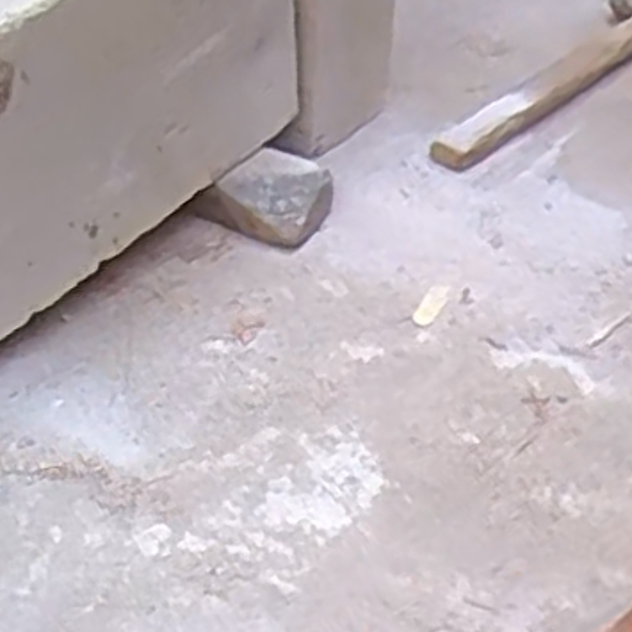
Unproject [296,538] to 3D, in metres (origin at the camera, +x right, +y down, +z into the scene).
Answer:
(-0.012, 0.129, 0.609)

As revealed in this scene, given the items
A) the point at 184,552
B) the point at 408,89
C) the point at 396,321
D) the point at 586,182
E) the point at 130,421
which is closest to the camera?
the point at 184,552

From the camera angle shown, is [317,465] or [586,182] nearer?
[317,465]

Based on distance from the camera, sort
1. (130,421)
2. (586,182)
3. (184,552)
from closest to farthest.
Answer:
1. (184,552)
2. (130,421)
3. (586,182)

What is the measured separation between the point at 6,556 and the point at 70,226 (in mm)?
222

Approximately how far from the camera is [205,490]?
630 mm

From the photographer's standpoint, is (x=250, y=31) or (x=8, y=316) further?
(x=250, y=31)

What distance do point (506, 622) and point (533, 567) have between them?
0.125 ft

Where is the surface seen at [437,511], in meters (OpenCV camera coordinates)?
(0.069, 0.115, 0.626)

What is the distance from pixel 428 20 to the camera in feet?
3.38

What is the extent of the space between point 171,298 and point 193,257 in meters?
0.05

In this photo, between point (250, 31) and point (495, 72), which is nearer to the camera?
point (250, 31)

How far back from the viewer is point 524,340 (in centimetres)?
72.1

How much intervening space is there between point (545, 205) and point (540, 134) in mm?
92

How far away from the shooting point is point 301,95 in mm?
829

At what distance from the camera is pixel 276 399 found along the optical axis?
685mm

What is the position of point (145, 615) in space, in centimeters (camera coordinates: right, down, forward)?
(-9.4, 16.5, 56.8)

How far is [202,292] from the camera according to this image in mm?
758

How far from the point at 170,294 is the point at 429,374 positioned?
19.4cm

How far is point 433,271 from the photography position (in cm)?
77.1

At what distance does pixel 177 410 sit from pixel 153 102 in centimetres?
20.4

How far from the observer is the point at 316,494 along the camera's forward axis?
63.2cm

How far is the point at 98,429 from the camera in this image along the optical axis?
0.66m
